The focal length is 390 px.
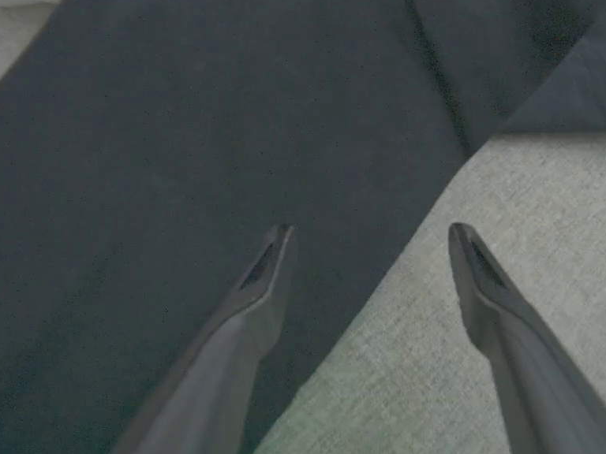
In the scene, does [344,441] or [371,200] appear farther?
[371,200]

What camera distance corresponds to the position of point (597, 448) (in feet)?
0.190

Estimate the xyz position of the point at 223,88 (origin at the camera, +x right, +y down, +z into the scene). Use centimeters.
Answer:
(-3.1, -5.5, 15.5)

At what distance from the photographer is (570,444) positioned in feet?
0.199

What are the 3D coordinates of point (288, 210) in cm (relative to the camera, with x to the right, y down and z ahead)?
(-0.5, -0.7, 14.6)

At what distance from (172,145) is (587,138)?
0.184 meters

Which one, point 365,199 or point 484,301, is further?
point 365,199

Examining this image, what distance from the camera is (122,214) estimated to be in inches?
5.58

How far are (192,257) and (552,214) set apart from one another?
0.467 feet

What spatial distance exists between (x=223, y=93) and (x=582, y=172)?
6.27 inches

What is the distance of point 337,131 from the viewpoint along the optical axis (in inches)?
6.01

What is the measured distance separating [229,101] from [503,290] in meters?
0.120

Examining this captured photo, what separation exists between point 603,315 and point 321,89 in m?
0.144

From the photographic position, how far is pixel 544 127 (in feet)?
0.535

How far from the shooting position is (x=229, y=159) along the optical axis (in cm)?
15.1

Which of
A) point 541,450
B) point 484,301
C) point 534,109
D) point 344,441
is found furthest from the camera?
point 534,109

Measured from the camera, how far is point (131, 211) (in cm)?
14.3

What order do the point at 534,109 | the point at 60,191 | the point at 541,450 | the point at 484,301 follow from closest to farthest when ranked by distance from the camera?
the point at 541,450, the point at 484,301, the point at 60,191, the point at 534,109

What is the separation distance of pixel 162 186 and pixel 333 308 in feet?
0.248

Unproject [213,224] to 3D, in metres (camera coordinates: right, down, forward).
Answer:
(-0.032, -0.001, 0.145)

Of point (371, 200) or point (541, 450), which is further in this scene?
point (371, 200)

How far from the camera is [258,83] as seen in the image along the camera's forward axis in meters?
0.156

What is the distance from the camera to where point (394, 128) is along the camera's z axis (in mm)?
154
